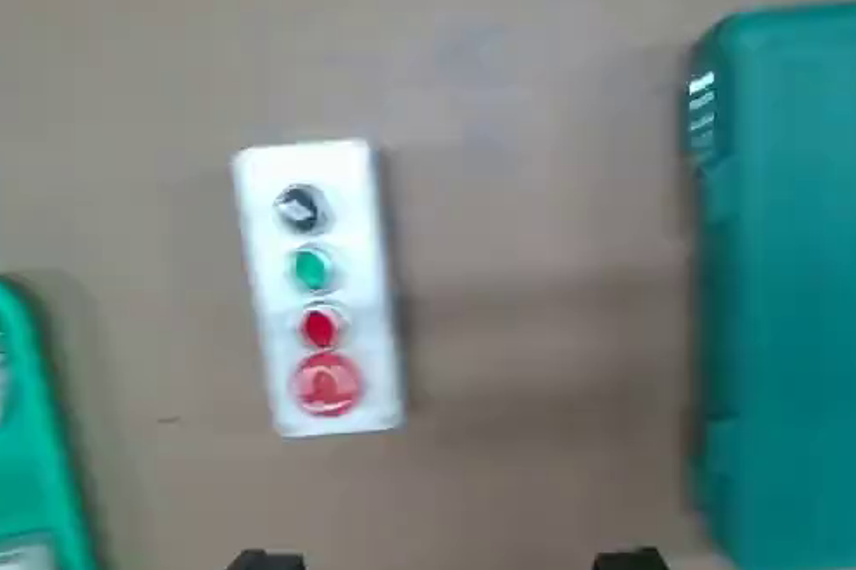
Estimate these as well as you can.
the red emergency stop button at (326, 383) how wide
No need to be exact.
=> 4cm
